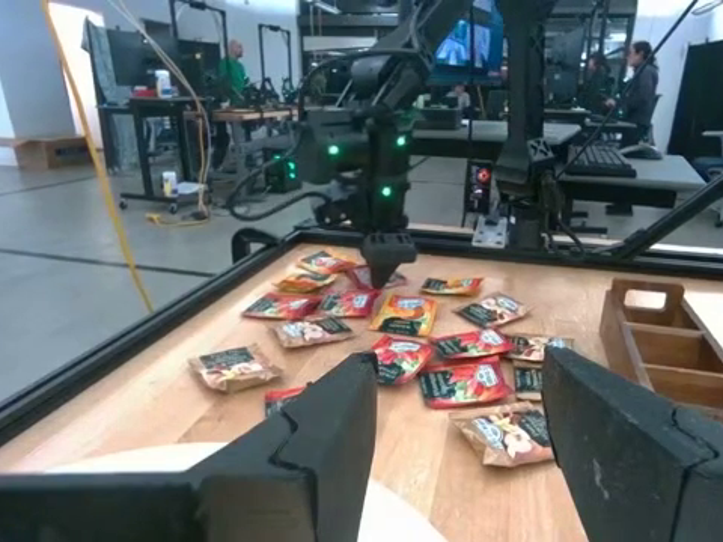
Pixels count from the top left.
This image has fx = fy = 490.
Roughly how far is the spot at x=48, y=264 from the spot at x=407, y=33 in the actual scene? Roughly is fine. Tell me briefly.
roughly 335 centimeters
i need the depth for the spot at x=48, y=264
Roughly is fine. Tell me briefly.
I'd estimate 321 centimeters.
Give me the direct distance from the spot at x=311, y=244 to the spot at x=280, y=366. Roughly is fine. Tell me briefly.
Roughly 36 centimeters.
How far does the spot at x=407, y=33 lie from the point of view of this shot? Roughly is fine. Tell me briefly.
Maybe 52 centimeters.
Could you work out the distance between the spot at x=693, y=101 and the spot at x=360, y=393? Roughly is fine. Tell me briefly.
Looks like 562 centimeters.
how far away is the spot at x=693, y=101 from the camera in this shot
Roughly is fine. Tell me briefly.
Maybe 439 centimeters.
